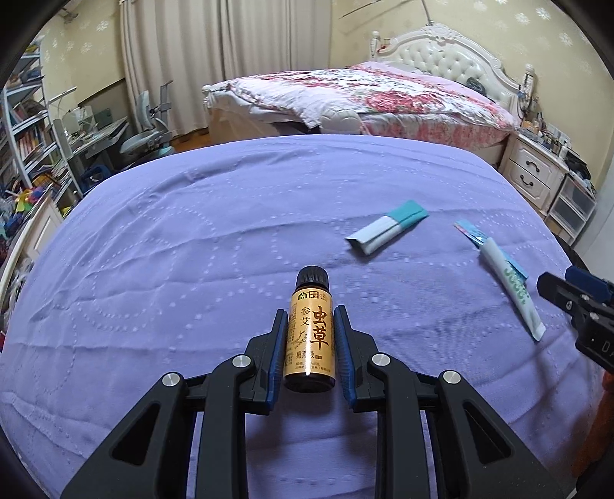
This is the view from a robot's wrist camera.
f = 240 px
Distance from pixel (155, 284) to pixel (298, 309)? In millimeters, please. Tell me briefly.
Just about 118 mm.
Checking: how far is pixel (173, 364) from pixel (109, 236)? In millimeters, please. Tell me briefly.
~184 mm
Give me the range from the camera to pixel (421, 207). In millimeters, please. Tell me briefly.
The camera is 201 mm from pixel (421, 207).
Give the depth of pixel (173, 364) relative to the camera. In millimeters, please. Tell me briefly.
Pixel (173, 364) sits about 111 mm away.
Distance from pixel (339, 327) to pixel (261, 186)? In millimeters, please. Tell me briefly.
Roughly 180 mm.
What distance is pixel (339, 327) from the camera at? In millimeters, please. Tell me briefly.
It's roughly 101 mm from the lens.
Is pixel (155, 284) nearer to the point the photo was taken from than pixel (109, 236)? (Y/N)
Y
